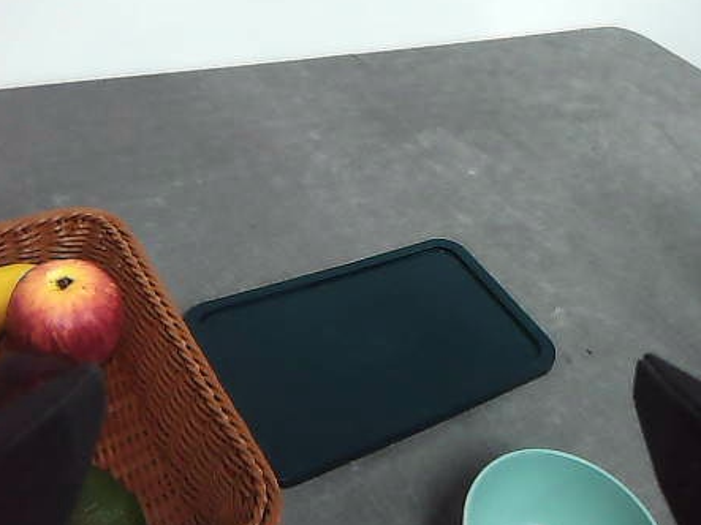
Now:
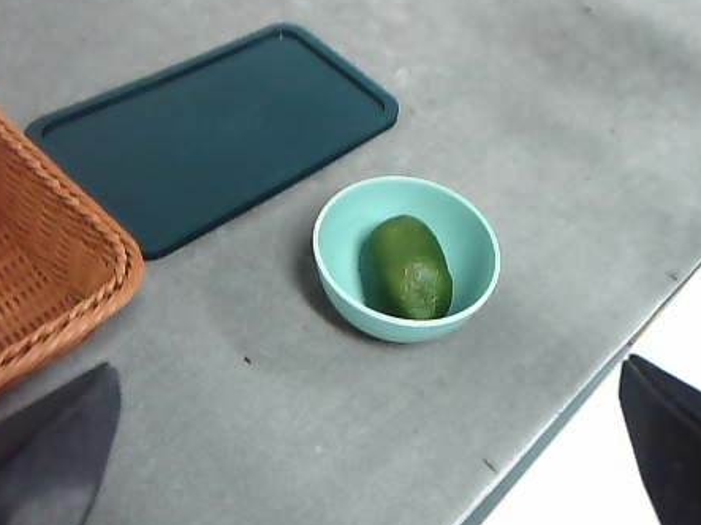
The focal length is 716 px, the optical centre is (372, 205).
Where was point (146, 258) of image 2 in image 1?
[275, 484]
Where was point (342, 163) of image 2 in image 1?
[490, 408]
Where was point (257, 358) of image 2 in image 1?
out of view
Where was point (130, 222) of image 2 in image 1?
[268, 442]
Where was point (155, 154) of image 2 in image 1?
[302, 362]
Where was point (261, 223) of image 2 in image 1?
[398, 465]
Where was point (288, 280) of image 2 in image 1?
out of view
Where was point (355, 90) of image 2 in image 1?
[510, 325]
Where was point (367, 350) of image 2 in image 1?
out of view
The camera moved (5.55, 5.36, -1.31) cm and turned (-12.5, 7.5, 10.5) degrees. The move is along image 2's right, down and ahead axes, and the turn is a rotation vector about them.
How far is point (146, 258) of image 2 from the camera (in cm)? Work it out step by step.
In image 1: (275, 484)
Lens distortion: small
With the camera's turn undone = (275, 484) rotated by (12.5, -7.5, -10.5) degrees = (224, 341)
Disparity in y = 341 − 258 = 83 px
Pixels from centre = 341 − 205 = 136 px
Depth = (focal length × move down − pixels from centre × move ahead) / disparity = (716 × 5.36 − 136 × (-1.31)) / 83 = (3837.76 − (-178.16)) / 83 = 4015.92 / 83 = 48.4 cm
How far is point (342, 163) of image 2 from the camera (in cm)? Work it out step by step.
In image 1: (490, 408)
Lens distortion: small
With the camera's turn undone = (490, 408) rotated by (12.5, -7.5, -10.5) degrees = (412, 230)
Disparity in x = 412 − 342 = 70 px
Pixels from centre = 412 − 372 = 40 px
Depth = (focal length × move right − pixels from centre × move ahead) / disparity = (716 × 5.55 − 40 × (-1.31)) / 70 = (3973.8 − (-52.4)) / 70 = 4026.2 / 70 = 57.5 cm
